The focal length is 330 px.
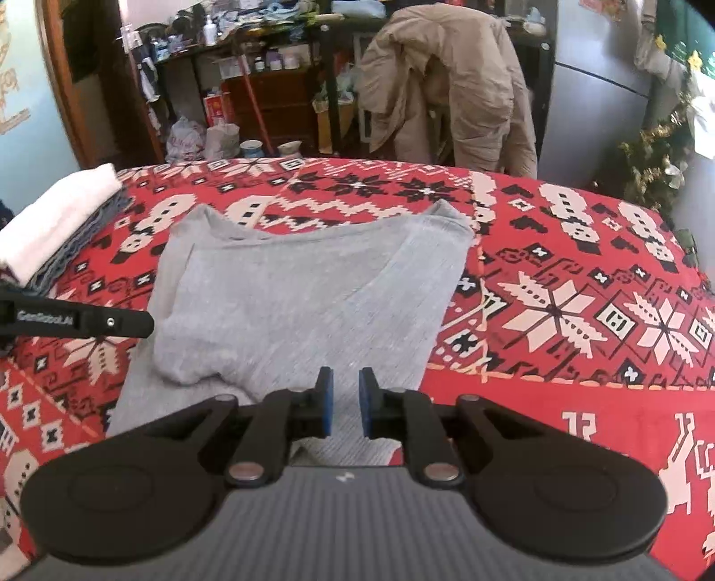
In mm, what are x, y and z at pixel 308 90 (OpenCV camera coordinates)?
(-183, -1042, 1461)

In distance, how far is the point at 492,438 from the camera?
64 millimetres

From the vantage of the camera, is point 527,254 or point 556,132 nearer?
point 527,254

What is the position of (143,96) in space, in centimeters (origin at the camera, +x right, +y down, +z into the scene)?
(-120.4, -119.0, 146.1)

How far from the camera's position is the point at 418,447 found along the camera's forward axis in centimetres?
6.2

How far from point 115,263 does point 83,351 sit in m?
0.124

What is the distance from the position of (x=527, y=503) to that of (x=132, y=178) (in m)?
0.661

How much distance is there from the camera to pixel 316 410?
0.305 feet

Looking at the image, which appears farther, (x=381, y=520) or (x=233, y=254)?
(x=233, y=254)

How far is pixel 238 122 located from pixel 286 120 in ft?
1.050

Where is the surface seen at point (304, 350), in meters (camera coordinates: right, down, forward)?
(-0.024, 0.034, 0.197)

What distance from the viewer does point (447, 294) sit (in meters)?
0.229

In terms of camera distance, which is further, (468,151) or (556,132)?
(556,132)

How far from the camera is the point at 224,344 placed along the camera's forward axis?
199mm

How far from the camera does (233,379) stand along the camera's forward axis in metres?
0.187

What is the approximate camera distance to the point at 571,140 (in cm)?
108.8

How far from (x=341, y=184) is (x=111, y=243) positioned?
1.000 ft

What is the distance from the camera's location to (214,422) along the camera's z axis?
0.247 feet

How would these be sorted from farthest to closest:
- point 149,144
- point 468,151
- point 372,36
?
point 149,144 > point 372,36 > point 468,151

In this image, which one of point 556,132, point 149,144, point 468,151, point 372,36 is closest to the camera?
point 468,151

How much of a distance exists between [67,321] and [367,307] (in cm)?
18.4

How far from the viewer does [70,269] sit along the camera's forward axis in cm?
31.7

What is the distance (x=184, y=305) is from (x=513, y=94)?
3.013 feet
